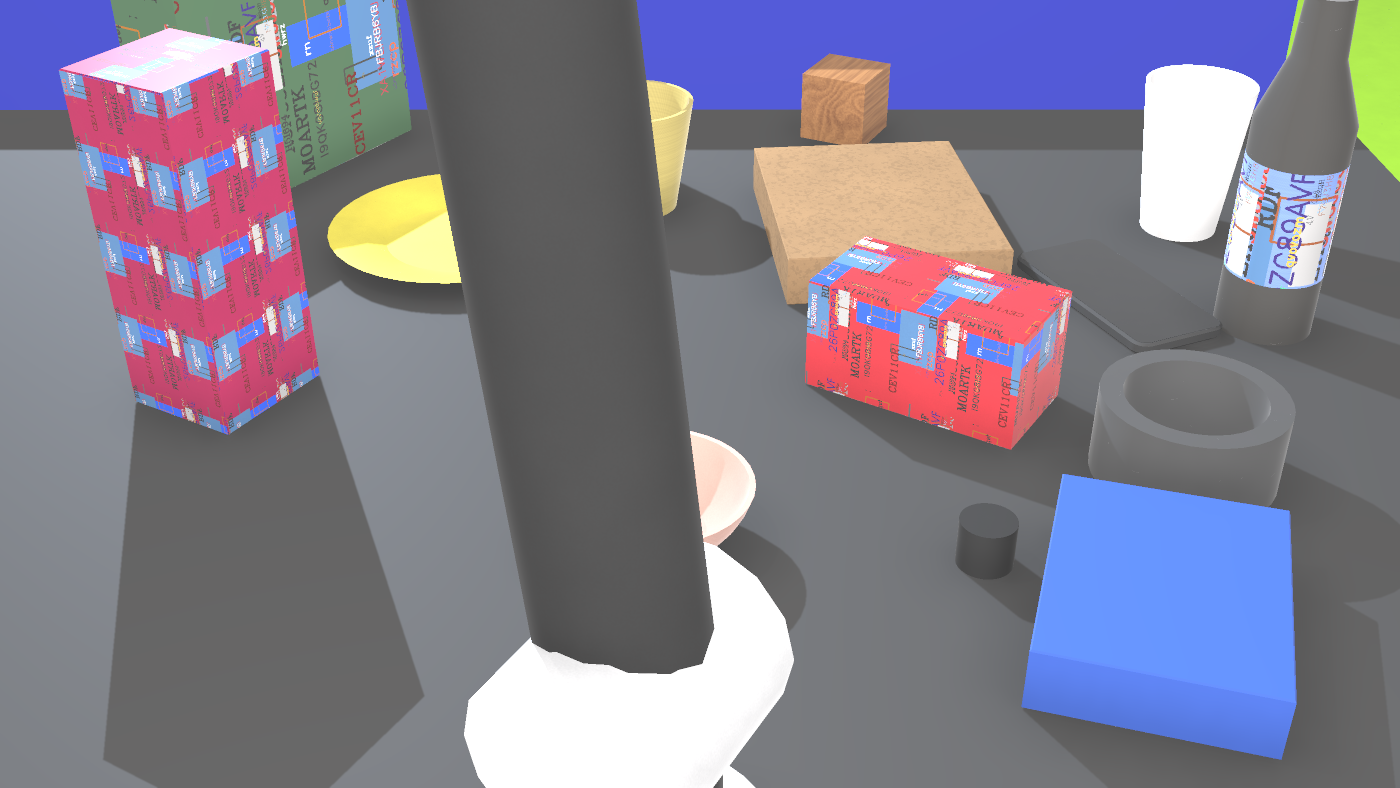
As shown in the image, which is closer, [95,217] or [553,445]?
[553,445]

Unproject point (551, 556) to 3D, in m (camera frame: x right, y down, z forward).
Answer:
(-0.046, 0.051, 0.475)

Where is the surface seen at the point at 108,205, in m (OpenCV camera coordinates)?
(-0.321, -0.102, 0.828)

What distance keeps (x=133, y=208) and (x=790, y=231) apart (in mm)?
417

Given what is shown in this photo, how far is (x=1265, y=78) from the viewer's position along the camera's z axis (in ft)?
4.732

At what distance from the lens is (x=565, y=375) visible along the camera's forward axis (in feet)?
1.445

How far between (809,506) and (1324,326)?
39.3cm

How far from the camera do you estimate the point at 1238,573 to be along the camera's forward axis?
0.708 m

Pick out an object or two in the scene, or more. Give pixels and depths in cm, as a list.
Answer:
- box (872, 202): 105.9 cm
- block (844, 100): 121.4 cm

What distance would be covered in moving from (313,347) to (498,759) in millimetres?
458

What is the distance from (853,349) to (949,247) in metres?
0.152

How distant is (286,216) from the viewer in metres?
0.867

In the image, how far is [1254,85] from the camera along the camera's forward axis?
1.043 metres

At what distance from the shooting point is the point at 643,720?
0.482 m

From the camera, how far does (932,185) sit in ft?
3.555

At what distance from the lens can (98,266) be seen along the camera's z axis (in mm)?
1054

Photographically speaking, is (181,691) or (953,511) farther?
(953,511)
